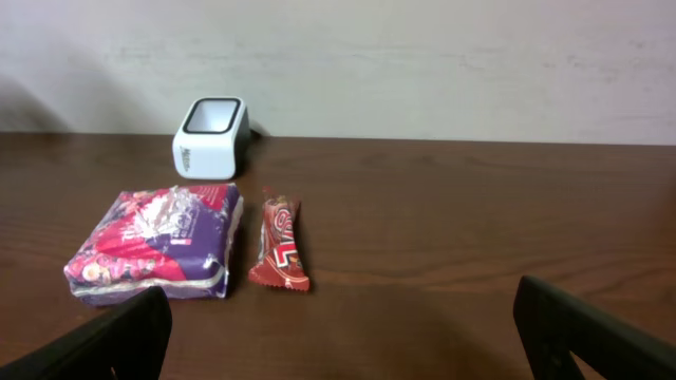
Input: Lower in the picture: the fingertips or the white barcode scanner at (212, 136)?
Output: the fingertips
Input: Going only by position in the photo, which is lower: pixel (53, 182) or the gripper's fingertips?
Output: the gripper's fingertips
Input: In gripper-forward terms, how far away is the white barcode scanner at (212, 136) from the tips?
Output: roughly 37.4 centimeters
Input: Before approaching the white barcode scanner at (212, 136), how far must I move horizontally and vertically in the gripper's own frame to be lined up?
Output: 16.7 centimeters to the left, then 5.6 centimeters down
